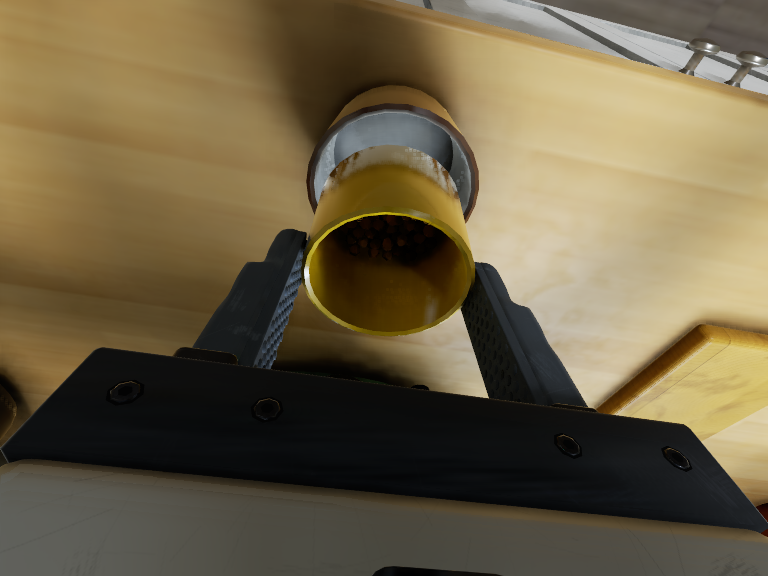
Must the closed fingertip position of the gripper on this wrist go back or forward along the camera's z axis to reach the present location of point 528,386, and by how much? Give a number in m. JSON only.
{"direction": "back", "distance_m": 0.059}

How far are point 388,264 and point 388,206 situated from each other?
0.255 feet

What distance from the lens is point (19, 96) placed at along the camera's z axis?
21.0cm

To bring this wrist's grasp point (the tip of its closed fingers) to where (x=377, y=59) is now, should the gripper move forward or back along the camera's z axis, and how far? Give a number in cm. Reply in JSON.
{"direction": "forward", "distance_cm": 4.0}

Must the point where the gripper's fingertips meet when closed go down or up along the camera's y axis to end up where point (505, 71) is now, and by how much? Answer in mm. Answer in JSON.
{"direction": "up", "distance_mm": 105}

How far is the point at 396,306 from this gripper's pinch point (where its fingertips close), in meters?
0.03

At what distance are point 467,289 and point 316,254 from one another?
0.06 m

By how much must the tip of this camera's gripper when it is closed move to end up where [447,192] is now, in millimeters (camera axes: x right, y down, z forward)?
(23, -29, -9)

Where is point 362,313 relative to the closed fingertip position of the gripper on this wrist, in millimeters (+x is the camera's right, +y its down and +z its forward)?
(-11, 20, 15)

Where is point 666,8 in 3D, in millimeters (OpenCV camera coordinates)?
(682, -675, 897)

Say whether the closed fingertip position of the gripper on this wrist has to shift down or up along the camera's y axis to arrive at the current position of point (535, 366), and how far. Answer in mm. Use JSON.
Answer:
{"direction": "down", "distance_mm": 29}

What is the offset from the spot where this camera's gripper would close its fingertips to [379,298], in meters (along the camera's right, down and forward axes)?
(-0.003, 0.013, 0.025)

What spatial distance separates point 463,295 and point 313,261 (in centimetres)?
6.1

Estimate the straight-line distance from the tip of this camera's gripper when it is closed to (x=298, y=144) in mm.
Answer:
119

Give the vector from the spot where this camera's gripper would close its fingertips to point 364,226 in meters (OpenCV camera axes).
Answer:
(-0.011, -0.022, 0.028)

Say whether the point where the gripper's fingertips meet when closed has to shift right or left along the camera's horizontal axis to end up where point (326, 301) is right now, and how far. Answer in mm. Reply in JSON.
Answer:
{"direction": "left", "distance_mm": 25}

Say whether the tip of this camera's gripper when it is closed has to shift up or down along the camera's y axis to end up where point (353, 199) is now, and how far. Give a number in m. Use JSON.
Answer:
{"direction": "up", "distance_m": 0.022}

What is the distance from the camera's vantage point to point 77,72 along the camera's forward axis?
7.91 inches

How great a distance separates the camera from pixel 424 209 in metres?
0.12

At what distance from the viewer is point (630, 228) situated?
25.8cm
